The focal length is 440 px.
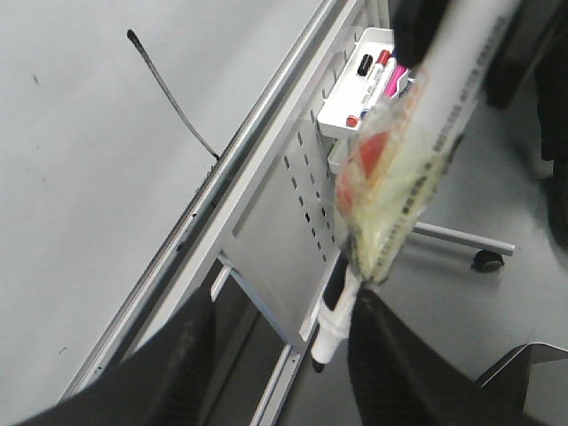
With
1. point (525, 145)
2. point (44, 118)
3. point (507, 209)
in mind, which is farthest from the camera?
point (525, 145)

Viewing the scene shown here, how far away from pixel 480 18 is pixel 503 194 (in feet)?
4.390

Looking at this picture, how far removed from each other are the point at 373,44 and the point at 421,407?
67.3cm

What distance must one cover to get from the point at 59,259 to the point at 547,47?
11.01 inches

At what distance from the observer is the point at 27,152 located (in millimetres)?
243

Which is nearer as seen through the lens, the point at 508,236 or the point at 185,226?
the point at 185,226

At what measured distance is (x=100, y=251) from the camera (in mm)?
304

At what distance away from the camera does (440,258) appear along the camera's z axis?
1.220m

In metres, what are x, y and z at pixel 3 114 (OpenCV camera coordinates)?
(-0.145, -0.042, 0.228)

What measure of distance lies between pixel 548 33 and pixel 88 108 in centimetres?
25.5

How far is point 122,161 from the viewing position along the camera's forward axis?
303mm

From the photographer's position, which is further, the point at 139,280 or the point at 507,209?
the point at 507,209

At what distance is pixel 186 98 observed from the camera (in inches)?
13.63

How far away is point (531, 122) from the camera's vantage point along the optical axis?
55.08 inches

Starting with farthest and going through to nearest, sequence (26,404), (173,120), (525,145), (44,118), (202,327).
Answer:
(525,145), (173,120), (26,404), (44,118), (202,327)

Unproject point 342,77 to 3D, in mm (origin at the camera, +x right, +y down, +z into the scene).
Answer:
(84, -172, 639)

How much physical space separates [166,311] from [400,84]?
429 mm

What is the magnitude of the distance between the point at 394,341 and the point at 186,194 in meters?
0.306

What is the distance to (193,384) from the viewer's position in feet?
0.287

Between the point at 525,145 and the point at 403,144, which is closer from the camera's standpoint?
the point at 403,144

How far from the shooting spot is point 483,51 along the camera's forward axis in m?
0.088

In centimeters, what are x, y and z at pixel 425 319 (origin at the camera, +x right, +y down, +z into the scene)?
(36.2, 31.8, 113.3)

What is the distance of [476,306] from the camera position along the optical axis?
112.6 centimetres
